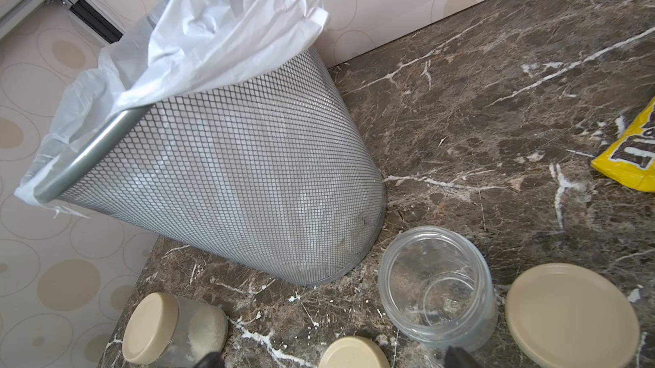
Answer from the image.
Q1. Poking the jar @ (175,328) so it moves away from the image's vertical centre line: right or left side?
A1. right

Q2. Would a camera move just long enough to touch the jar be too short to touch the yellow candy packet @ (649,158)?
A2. no

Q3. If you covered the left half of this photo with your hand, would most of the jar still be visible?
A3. no

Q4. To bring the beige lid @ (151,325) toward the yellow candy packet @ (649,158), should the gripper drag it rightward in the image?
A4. yes

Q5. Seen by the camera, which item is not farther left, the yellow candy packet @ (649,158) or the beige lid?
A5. the yellow candy packet

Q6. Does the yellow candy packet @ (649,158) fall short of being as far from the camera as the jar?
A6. yes

